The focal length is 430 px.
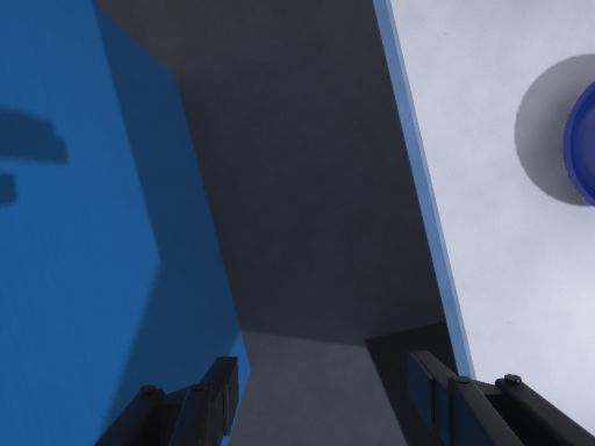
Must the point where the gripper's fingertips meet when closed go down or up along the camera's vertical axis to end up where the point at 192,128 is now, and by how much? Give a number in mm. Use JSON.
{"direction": "up", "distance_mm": 274}

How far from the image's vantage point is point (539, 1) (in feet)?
0.76

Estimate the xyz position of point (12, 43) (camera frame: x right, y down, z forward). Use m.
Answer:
(-0.253, -0.159, 0.378)

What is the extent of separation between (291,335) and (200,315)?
33.0 centimetres

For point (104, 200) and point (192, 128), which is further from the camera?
point (192, 128)

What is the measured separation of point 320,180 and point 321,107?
16.6cm

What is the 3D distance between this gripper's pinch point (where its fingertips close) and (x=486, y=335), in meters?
0.13

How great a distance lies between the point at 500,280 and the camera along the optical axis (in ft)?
0.79

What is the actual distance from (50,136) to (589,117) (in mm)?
428

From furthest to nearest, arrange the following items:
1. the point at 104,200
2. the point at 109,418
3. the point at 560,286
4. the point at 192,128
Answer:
the point at 192,128, the point at 104,200, the point at 109,418, the point at 560,286

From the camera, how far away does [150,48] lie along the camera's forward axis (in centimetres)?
96.5

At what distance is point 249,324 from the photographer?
999 millimetres

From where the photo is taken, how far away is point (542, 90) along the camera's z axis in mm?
233

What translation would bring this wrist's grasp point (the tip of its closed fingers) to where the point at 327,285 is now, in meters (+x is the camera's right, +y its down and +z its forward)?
(0.059, 0.088, 0.833)

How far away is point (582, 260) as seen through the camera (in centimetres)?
23.8

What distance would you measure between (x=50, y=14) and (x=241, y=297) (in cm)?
68.3

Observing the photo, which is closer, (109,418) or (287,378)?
(109,418)

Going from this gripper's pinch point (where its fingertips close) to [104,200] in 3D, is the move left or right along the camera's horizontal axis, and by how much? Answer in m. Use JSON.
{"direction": "left", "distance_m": 0.227}

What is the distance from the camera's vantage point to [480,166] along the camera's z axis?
236mm

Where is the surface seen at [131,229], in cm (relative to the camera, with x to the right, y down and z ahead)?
(-20.8, 0.8, 53.3)

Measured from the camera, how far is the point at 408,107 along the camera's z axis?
0.785 ft

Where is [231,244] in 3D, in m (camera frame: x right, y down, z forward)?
(-0.153, 0.050, 0.989)

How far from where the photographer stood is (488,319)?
0.790 ft

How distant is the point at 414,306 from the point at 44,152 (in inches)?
32.54

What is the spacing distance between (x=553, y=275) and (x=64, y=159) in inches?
16.64

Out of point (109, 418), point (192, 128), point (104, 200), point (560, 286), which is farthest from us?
point (192, 128)
